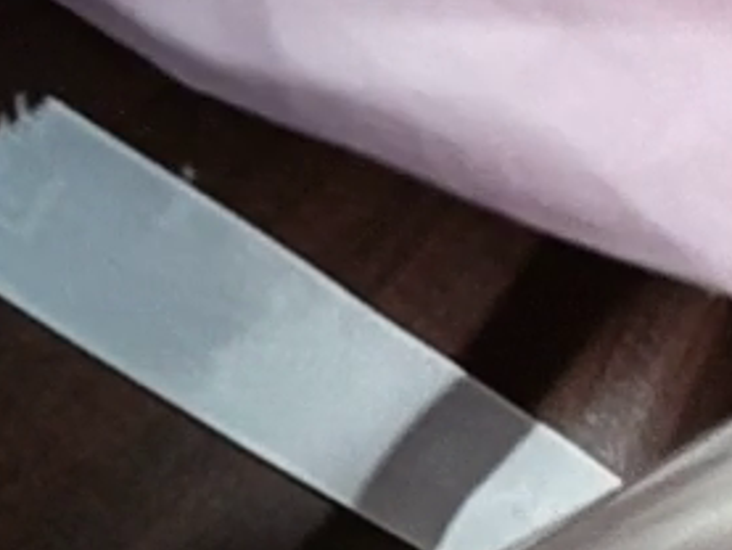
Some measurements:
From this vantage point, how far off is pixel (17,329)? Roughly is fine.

~10 centimeters

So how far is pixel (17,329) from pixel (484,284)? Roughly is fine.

~6 centimeters

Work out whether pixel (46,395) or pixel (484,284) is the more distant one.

Pixel (484,284)

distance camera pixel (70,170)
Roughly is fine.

~11 centimeters

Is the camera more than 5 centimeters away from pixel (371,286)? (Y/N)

Y

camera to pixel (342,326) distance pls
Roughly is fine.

~12 centimeters

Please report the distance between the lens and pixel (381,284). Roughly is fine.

~12 centimeters

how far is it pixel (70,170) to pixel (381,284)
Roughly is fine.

~4 centimeters

